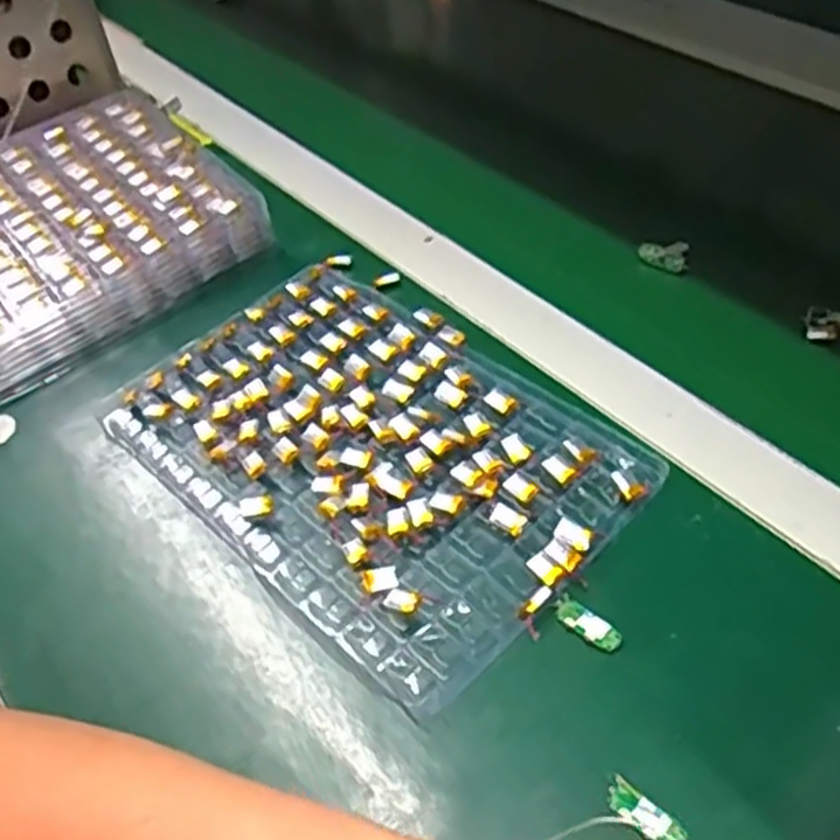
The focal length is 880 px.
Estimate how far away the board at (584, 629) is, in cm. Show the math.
Edge pixels: (556, 604), (620, 647)
Real size: about 3.2 cm
Size in pixels = sqrt((620 - 556)^2 + (647 - 604)^2) = 77 px
Distance = focal length * real size / size in pixels = 880 * 3.2 / 77 = 36.6 cm
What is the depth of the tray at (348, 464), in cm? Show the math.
Edge pixels: (228, 318), (538, 617)
Real size: about 21.8 cm
Size in pixels = sqrt((538 - 228)^2 + (617 - 318)^2) = 431 px
Distance = focal length * real size / size in pixels = 880 * 21.8 / 431 = 44.5 cm
